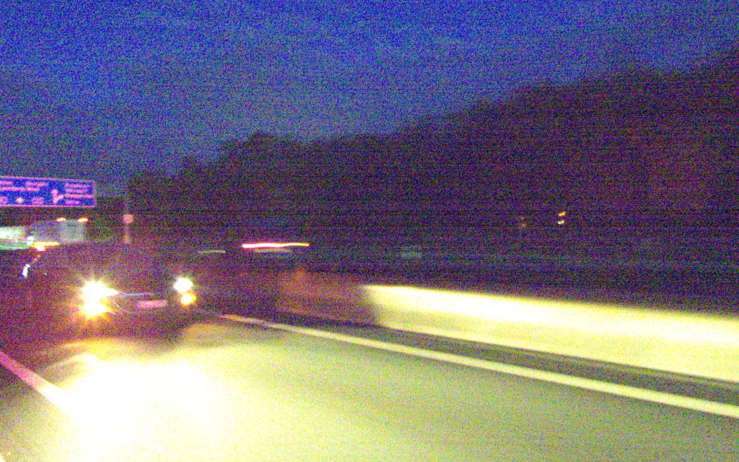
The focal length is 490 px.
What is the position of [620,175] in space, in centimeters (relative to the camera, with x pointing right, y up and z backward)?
(1415, 302, -2682)

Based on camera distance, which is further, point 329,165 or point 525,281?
point 329,165

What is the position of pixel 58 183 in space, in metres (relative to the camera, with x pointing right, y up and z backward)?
(-41.17, 6.13, -66.47)

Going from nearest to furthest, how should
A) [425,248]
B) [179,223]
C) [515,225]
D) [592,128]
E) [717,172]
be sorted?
1. [717,172]
2. [592,128]
3. [515,225]
4. [425,248]
5. [179,223]

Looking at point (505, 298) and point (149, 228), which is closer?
point (505, 298)

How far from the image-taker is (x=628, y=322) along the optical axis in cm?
576

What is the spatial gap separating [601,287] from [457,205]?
2905 cm

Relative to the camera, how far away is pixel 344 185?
42710 mm

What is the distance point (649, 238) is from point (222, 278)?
75.7ft

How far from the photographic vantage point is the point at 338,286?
941cm

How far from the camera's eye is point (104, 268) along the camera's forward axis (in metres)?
11.5

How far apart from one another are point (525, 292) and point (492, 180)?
28.5 meters

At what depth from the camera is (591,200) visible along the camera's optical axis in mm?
27399

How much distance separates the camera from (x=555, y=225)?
100.0ft

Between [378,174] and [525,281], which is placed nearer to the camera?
[525,281]

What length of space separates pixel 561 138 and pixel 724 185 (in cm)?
873

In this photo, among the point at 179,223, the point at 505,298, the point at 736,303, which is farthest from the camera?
the point at 179,223

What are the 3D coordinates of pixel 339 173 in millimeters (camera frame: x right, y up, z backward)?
(-2440, 4646, -40973)

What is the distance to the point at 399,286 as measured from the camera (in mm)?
8345

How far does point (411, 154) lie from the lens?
127 feet

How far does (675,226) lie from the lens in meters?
25.5

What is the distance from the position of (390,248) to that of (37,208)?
54.3 metres

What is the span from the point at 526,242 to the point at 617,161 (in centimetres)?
712
